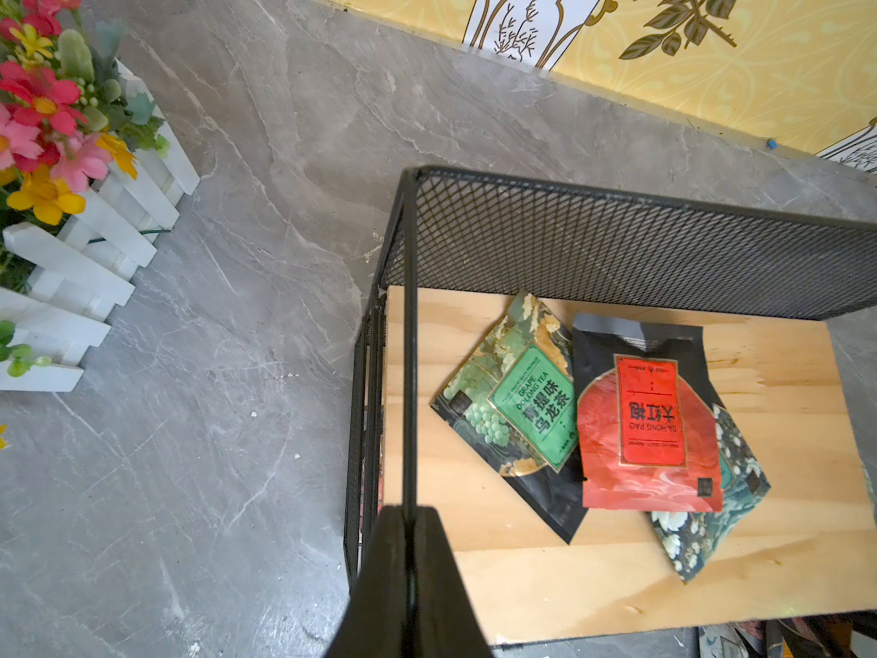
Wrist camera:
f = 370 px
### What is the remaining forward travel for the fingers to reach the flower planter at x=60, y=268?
0.165 meters.

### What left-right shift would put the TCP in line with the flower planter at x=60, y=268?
0.221 meters to the left.

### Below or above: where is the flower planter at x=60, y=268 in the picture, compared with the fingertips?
Above.

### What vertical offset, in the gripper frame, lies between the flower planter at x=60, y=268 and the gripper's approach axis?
0.008 meters up.

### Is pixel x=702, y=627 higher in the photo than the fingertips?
No.

